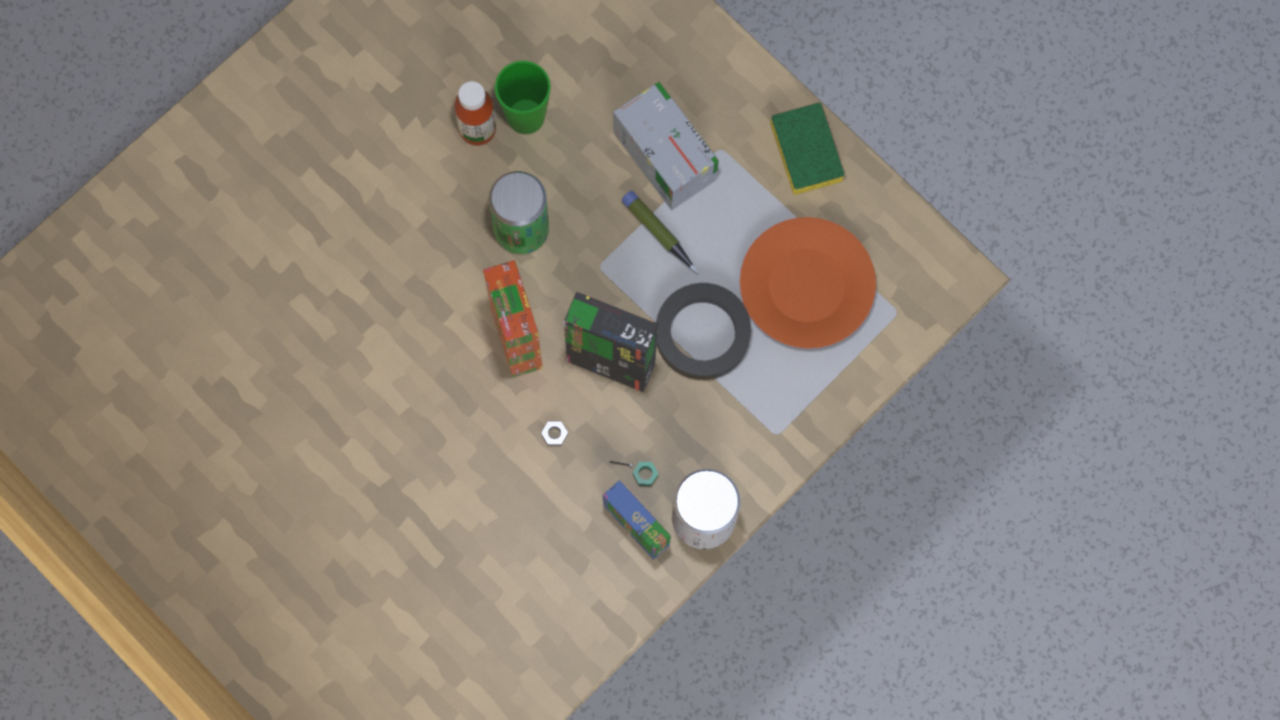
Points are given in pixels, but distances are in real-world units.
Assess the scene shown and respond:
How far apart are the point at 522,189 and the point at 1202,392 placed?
4.325 ft

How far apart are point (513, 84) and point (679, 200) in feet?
0.788

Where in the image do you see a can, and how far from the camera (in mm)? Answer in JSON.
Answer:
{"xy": [519, 212], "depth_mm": 2618}

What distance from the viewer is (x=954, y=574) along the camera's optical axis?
3399 mm

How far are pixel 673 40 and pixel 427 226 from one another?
378mm

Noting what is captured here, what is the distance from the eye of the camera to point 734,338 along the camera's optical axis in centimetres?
268.3

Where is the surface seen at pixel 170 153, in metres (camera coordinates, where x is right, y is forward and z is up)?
(-0.563, 2.759, 0.248)

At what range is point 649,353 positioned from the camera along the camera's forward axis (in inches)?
100.72

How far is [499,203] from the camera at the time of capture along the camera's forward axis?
262.0 centimetres

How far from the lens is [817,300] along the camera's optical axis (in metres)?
2.716

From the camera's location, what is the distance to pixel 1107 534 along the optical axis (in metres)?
3.415

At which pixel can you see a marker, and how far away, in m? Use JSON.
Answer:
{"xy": [656, 227], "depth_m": 2.720}

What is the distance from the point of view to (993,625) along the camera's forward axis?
3.381m

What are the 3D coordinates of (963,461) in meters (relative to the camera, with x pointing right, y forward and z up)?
(0.484, 3.440, -0.152)

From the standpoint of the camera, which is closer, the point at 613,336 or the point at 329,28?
the point at 613,336

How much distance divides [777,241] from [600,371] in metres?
0.264

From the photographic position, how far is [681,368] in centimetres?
267.4

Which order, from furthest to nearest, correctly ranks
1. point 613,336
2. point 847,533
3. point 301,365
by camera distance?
point 847,533
point 301,365
point 613,336

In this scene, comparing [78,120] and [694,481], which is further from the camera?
[78,120]
